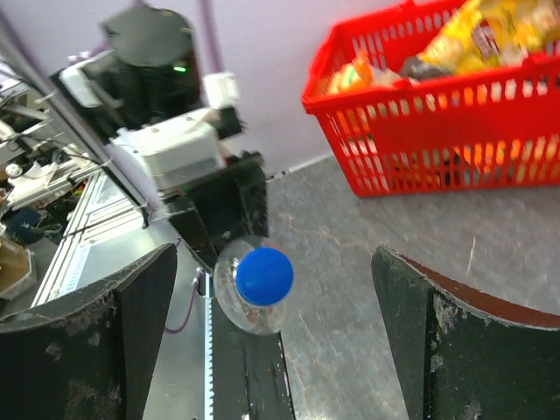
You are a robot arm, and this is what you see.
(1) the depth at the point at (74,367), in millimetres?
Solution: Approximately 73 millimetres.
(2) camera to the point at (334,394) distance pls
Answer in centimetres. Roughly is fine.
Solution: Approximately 44 centimetres.
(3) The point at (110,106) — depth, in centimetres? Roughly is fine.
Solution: Approximately 29 centimetres.
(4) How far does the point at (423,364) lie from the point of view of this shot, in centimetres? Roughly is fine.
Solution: Approximately 10 centimetres.
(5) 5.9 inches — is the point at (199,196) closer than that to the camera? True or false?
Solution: False.
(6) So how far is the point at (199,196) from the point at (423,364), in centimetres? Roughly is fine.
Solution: Approximately 19 centimetres.
